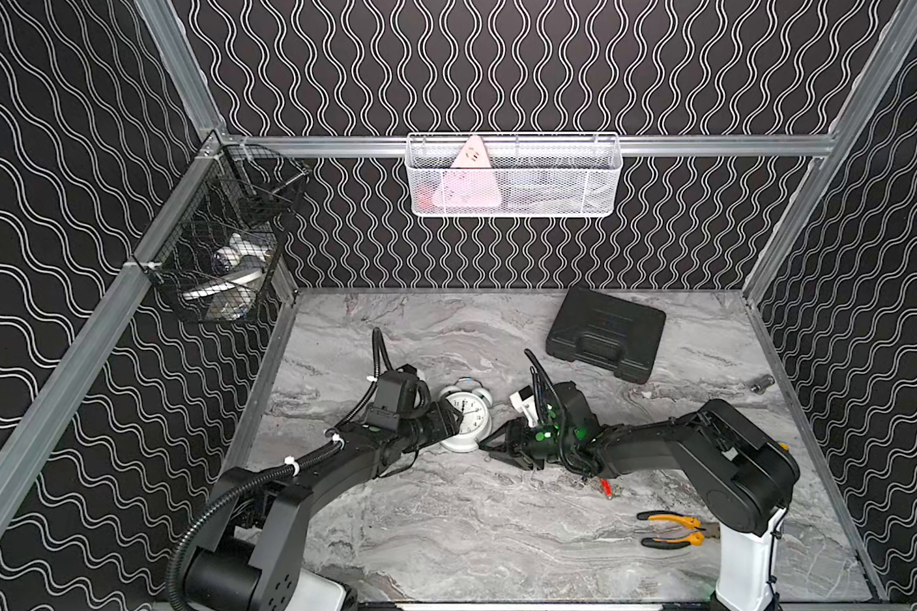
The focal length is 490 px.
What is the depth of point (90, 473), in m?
0.655
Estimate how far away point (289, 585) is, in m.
0.471
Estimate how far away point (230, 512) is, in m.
0.459
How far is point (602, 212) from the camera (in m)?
0.932
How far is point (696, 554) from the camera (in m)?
0.838
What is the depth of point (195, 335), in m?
0.899
